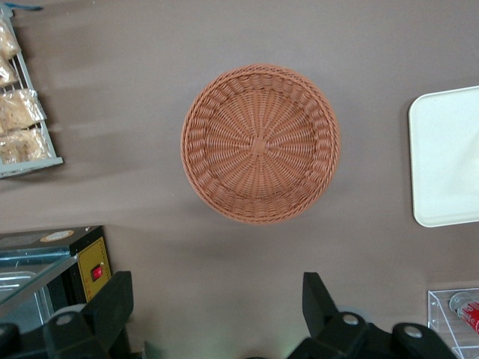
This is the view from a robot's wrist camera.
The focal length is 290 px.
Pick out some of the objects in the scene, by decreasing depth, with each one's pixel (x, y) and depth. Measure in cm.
- clear acrylic box: [462, 339]; 63.9 cm
- gray plastic basket: [18, 63]; 57.8 cm
- round wicker basket: [260, 143]; 57.4 cm
- packaged bread: [16, 146]; 56.5 cm
- packaged bread: [19, 108]; 55.7 cm
- white plastic tray: [444, 126]; 55.7 cm

